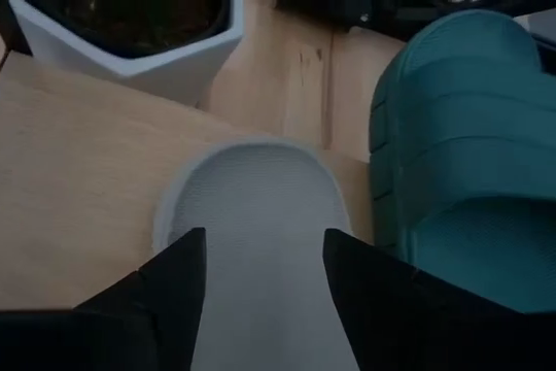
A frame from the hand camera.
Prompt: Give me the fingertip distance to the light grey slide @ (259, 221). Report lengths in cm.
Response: Around 3.4 cm to the light grey slide @ (259, 221).

